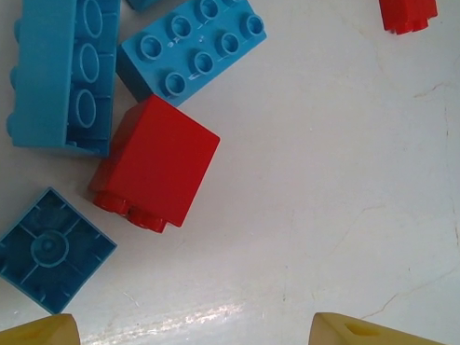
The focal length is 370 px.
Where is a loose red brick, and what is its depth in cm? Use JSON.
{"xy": [156, 164], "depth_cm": 13.0}
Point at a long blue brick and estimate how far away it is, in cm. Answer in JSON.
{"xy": [66, 62], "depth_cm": 11.2}
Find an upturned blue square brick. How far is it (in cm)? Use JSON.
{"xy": [47, 248], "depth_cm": 13.1}
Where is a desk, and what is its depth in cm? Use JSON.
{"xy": [336, 187], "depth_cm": 21.4}
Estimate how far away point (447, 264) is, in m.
0.266
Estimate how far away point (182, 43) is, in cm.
14.7
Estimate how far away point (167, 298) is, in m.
0.167
